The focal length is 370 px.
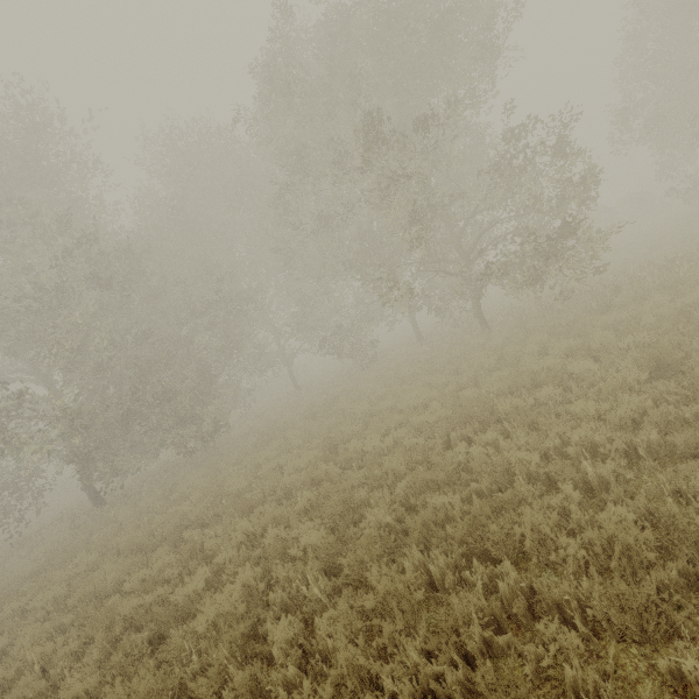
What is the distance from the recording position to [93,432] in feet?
51.8

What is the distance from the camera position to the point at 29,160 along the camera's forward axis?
16.7m

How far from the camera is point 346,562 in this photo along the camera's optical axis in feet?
15.0

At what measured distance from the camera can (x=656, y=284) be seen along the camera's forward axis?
37.2 ft

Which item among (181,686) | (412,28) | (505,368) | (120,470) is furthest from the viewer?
(120,470)

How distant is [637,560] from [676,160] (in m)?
27.3

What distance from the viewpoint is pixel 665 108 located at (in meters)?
18.2

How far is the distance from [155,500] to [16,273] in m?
9.99

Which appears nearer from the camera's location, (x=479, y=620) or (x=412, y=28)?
(x=479, y=620)

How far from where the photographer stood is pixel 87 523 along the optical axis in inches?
573

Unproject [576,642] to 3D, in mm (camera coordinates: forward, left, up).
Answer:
(2827, -1738, -2254)

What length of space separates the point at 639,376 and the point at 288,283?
19.5 m

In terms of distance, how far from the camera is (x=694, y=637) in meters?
2.86

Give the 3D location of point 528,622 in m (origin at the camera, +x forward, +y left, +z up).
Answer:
(3.46, -1.68, -2.57)

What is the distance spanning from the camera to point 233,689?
389 cm

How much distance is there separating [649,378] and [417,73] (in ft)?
42.4

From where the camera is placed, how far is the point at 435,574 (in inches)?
169

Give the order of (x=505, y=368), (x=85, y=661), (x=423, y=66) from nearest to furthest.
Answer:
1. (x=85, y=661)
2. (x=505, y=368)
3. (x=423, y=66)

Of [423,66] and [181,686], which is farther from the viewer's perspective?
[423,66]

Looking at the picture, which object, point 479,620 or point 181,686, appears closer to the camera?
point 479,620

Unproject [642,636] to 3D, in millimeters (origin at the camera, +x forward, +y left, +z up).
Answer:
(2937, -2332, -2292)

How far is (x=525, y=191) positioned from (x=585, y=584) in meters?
12.7

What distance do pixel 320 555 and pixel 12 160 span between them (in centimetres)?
1981
